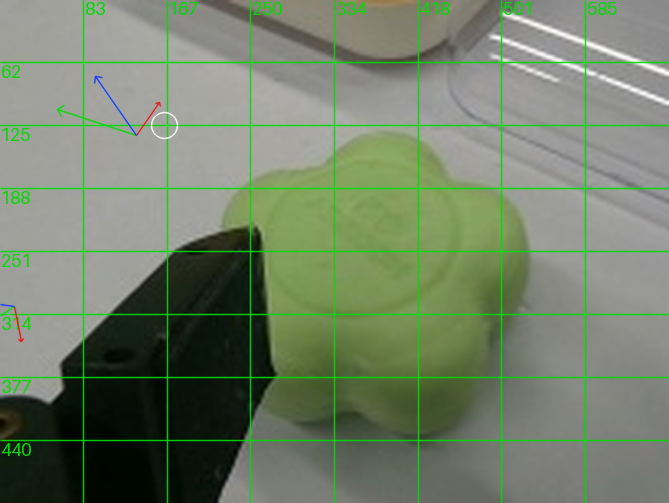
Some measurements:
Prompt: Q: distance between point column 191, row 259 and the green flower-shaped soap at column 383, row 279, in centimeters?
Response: 4.9 cm

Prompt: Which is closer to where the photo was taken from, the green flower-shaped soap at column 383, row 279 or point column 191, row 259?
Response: point column 191, row 259

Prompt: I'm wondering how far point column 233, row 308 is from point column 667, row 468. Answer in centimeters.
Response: 10.0 cm

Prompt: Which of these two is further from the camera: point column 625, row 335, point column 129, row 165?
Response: point column 129, row 165

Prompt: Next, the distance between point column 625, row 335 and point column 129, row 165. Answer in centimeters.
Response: 14.2 cm

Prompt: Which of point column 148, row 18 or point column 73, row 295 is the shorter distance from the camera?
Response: point column 73, row 295

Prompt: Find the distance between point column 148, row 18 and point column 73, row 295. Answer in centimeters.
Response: 11.0 cm

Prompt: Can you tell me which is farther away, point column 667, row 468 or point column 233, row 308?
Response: point column 667, row 468

